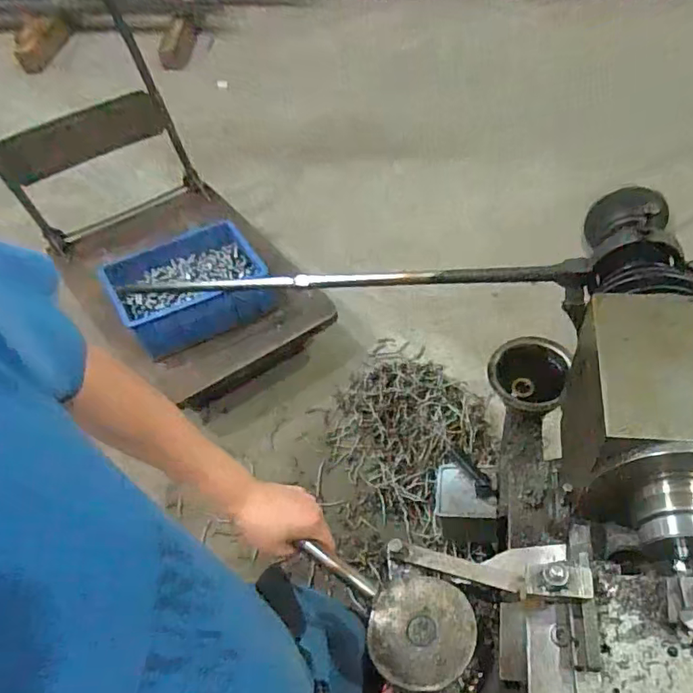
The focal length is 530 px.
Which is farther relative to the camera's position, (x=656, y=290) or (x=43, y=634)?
(x=656, y=290)

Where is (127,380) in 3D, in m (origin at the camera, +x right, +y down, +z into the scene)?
(-0.175, 0.035, 0.486)

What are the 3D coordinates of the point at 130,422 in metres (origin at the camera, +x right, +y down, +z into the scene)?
(-0.177, 0.071, 0.491)

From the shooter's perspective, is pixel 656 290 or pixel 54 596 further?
pixel 656 290

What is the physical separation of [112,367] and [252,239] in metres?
1.458

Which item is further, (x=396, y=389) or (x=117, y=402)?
(x=396, y=389)

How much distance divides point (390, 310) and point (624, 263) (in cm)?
162.8

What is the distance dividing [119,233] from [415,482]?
1.537m

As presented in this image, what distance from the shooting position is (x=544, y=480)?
27.29 inches

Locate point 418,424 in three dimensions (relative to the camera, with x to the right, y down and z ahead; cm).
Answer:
(21.8, 23.1, 148.8)

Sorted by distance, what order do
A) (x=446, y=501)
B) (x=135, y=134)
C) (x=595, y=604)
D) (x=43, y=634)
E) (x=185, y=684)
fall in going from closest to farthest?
(x=43, y=634) → (x=185, y=684) → (x=595, y=604) → (x=446, y=501) → (x=135, y=134)

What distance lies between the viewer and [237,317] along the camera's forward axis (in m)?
1.724

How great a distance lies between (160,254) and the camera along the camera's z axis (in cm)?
180.9

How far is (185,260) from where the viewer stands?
1778 millimetres

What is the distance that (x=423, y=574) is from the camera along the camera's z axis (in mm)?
479

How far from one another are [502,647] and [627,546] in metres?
0.198

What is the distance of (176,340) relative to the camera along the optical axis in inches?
65.75

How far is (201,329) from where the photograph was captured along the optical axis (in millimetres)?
1691

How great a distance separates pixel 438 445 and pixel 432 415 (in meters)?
0.093

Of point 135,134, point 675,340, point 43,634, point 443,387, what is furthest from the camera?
point 135,134

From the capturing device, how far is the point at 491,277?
68.6cm

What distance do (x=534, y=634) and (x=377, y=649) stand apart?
0.143 meters

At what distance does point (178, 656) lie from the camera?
0.867 ft
